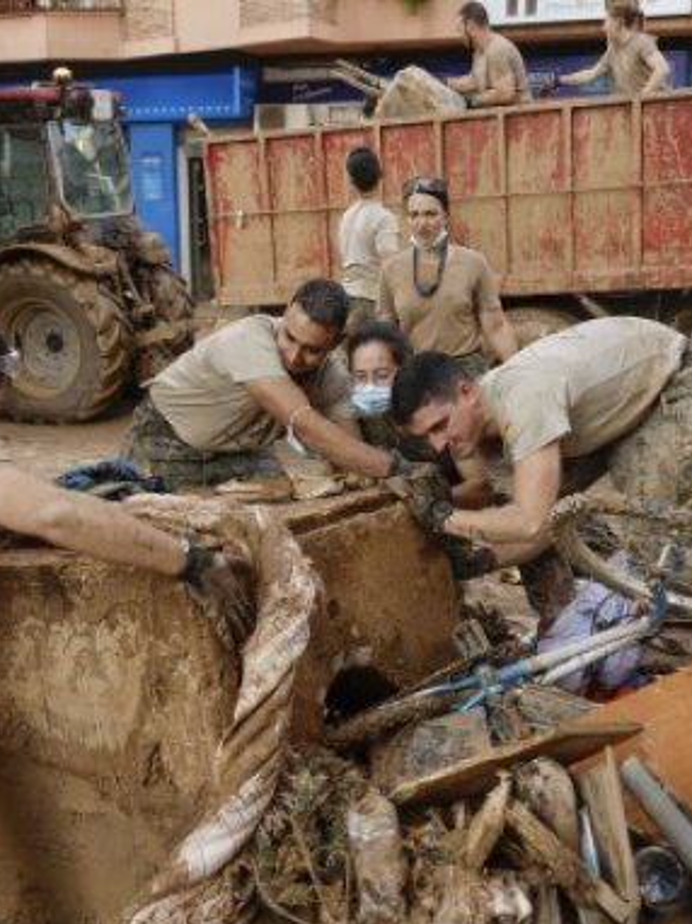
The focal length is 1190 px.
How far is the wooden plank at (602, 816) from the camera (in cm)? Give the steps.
Edges: (599, 752), (633, 903)
True size ≈ 30.6 cm
Size in pixels = sqrt((633 - 599)^2 + (903 - 752)^2) = 155 px
Depth = focal length * true size / size in pixels = 1190 * 30.6 / 155 = 234.9 cm
